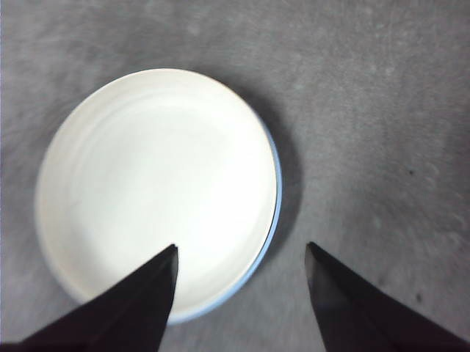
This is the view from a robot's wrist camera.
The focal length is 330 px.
quick check: the round matte cream white plate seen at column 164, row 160 left or right of the tool tip Left, as far as I can tell.
After a 40cm push forward along its pointing axis, is the end effector still shy of the round matte cream white plate? True or false? False
